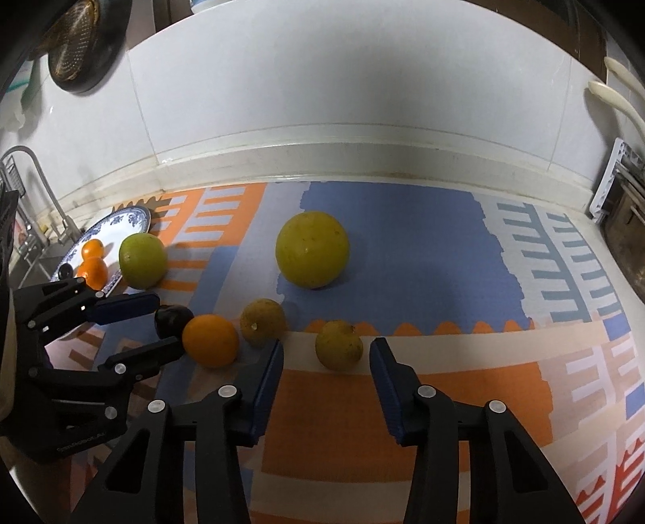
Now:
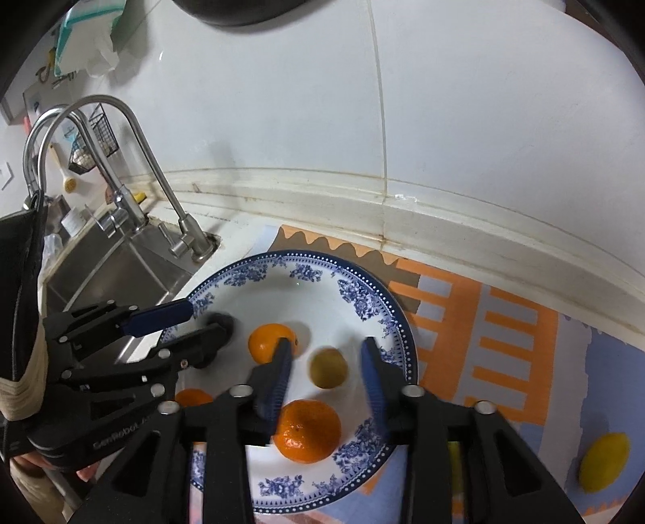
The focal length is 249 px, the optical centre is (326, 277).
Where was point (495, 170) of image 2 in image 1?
[198, 119]
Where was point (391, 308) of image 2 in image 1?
[145, 215]
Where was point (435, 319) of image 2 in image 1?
[173, 215]
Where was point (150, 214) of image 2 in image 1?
[50, 236]
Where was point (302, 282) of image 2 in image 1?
[114, 225]
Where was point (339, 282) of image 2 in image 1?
[129, 216]
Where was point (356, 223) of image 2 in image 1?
[149, 187]
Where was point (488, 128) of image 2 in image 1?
[186, 99]
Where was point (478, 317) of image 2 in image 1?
[199, 204]
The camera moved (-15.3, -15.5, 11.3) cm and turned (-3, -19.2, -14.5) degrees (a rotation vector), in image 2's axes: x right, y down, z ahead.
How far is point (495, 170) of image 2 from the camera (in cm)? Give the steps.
In image 1: (198, 119)
Lens distortion: too large to triangulate
Depth ≈ 14.7 cm
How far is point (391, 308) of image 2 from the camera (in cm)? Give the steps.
In image 1: (145, 215)
Lens distortion: too large to triangulate
Depth ≈ 17.8 cm
